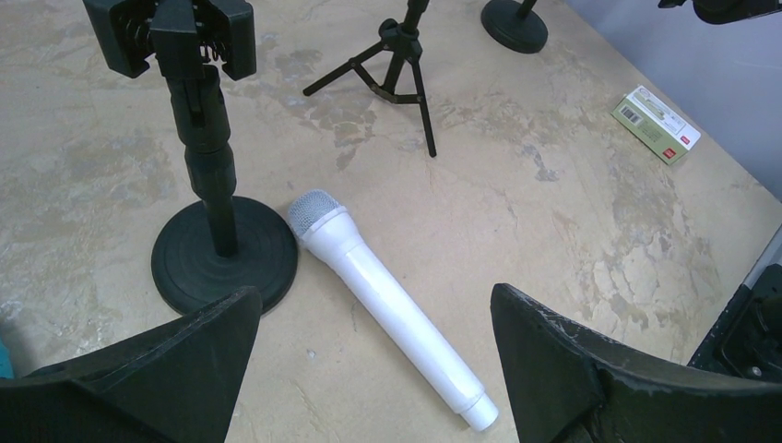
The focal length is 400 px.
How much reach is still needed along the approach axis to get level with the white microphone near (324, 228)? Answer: Around 12.8 centimetres
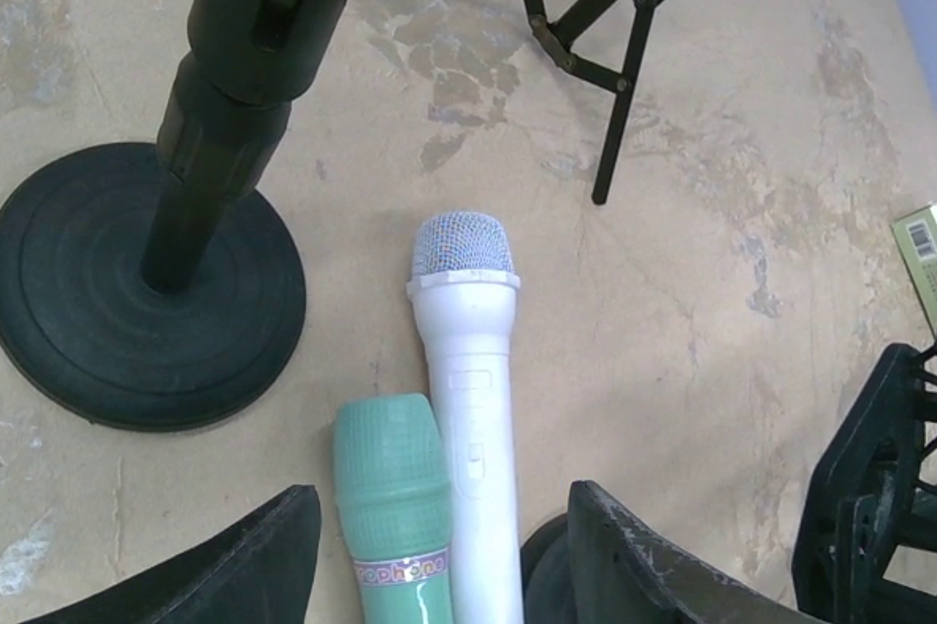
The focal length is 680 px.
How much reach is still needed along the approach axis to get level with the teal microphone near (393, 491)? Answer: Around 5.7 centimetres
